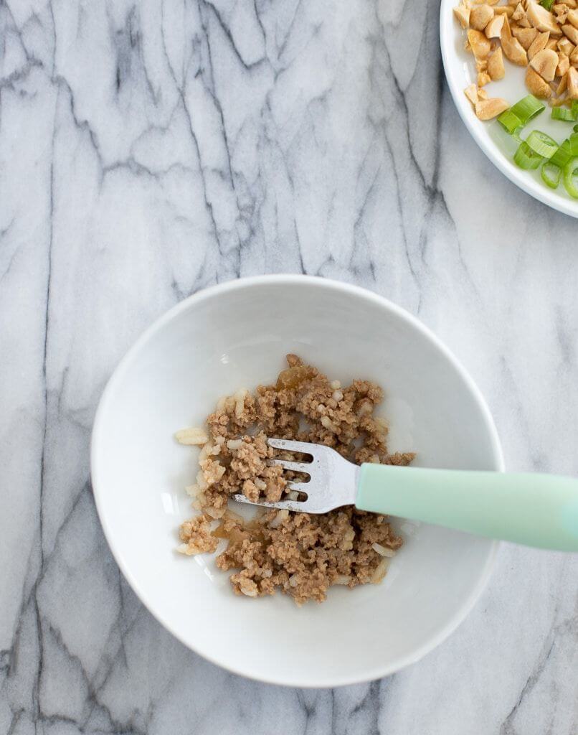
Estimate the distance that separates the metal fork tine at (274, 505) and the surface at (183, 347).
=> Roughly 6.7 cm.
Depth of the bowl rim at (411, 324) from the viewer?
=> Roughly 41.9 cm.
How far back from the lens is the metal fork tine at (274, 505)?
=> Roughly 43.6 cm.
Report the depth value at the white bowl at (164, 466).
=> Roughly 44.2 cm.
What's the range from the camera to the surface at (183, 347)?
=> Roughly 43.1 cm.
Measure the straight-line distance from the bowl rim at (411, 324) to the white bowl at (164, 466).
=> Roughly 10.6 cm.
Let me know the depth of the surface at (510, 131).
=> Roughly 46.3 cm.
